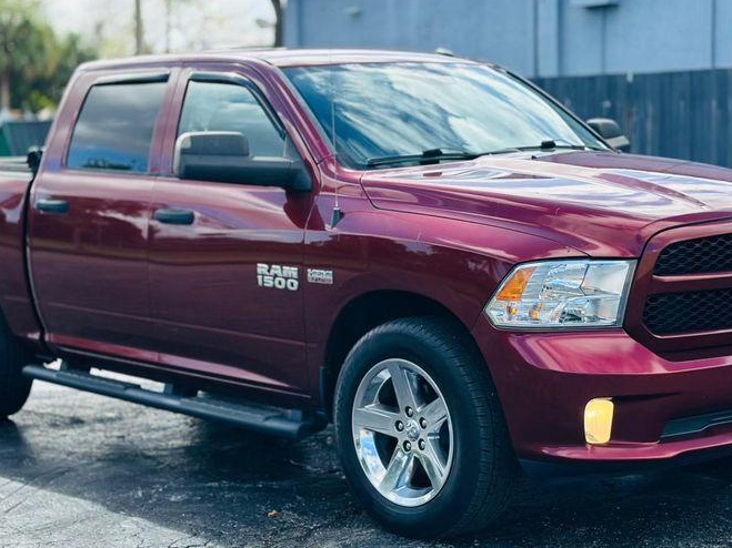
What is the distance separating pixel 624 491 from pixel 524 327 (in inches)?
54.0

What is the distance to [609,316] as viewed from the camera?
5.22 metres

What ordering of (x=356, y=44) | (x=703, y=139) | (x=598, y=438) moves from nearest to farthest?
(x=598, y=438)
(x=703, y=139)
(x=356, y=44)

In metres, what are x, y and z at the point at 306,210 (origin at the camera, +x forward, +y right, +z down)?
(6.13, -0.24, -0.26)

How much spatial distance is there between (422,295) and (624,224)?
822 mm

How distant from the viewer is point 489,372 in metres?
5.42

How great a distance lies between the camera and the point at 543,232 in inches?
208

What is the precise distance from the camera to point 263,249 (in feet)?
20.6

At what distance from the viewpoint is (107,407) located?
28.5 feet

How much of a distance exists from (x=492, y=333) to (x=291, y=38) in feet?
82.1

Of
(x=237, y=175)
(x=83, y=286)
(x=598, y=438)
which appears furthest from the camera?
(x=83, y=286)

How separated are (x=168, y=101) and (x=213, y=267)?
1.01 m

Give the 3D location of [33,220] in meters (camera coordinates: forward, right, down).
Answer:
(7.57, -1.65, -0.27)

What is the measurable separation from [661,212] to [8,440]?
13.0ft

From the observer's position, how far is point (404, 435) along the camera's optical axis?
18.6ft

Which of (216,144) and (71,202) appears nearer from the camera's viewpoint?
(216,144)

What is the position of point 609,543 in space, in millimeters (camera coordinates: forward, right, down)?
(5601, 890, 986)

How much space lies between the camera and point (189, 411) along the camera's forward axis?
666 cm

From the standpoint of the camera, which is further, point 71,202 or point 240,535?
point 71,202

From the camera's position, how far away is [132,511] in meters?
6.26

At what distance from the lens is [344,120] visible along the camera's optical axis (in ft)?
20.9

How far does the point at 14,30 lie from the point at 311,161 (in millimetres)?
53521

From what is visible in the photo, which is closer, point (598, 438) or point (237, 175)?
point (598, 438)
